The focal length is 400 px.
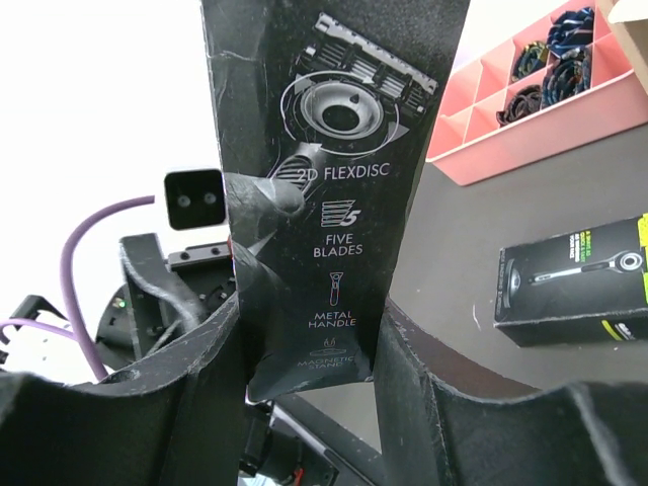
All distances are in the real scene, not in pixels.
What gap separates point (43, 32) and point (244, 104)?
87.1cm

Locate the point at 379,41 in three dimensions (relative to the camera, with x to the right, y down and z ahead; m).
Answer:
(0.010, -0.037, 0.071)

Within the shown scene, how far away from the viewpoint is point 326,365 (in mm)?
125

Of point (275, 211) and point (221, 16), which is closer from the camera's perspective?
point (221, 16)

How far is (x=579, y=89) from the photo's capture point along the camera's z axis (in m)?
0.485

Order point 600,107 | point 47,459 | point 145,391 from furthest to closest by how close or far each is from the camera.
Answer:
point 600,107 → point 145,391 → point 47,459

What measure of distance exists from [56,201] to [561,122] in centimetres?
81.7

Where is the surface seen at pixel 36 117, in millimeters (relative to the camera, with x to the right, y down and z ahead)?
(-511, -228, 698)

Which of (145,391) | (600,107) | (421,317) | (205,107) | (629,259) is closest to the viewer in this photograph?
(145,391)

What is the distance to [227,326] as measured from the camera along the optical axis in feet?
0.348

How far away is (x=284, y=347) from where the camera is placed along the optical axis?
0.117 meters

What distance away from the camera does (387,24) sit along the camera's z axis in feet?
0.228

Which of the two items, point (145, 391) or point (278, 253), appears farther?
point (278, 253)

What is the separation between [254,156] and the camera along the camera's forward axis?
8.1 cm

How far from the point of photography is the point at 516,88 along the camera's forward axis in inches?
23.17

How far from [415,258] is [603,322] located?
0.335 m

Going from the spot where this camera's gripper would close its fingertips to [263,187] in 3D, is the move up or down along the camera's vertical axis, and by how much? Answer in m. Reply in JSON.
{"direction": "up", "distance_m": 0.033}

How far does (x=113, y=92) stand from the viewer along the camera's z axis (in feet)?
2.483

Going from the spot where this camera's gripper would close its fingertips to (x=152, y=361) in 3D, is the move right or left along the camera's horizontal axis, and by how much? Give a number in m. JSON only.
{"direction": "left", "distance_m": 0.032}

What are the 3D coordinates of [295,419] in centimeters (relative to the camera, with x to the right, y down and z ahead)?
(-4.9, 29.4, 67.0)

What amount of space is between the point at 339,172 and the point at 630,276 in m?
0.362

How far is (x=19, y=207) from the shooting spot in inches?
27.01

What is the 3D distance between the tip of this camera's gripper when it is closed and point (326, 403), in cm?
53.7

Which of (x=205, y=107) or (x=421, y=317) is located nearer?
(x=421, y=317)

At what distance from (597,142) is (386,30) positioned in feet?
1.833

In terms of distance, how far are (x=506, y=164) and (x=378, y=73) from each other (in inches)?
22.83

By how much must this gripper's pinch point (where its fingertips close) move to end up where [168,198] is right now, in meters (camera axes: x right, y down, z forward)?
(-0.102, -0.052, 0.121)
